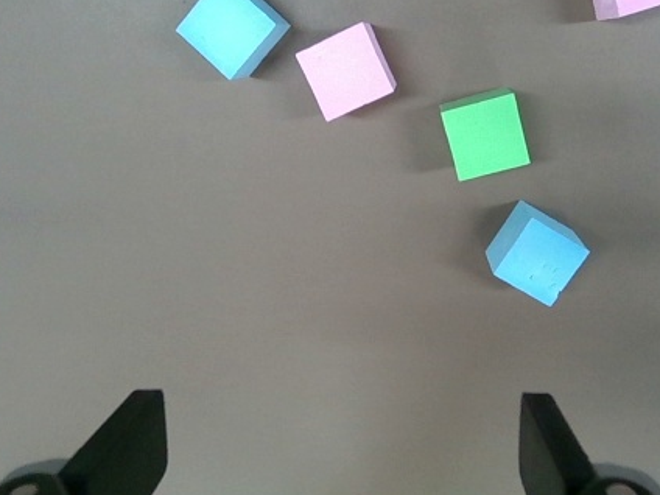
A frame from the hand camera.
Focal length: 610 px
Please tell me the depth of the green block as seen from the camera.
approx. 19.3 inches
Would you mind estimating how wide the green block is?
approx. 2.4 inches
